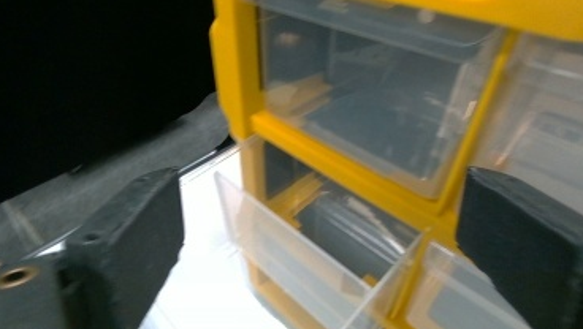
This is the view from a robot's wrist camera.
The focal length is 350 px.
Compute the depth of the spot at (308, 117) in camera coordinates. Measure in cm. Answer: 18.7 cm
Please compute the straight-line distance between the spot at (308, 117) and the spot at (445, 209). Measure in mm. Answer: 82 mm
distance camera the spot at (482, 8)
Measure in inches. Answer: 3.7 in
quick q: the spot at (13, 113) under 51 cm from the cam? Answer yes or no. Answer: No
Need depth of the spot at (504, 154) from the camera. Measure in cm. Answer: 12.1 cm
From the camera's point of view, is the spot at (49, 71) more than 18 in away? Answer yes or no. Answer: Yes
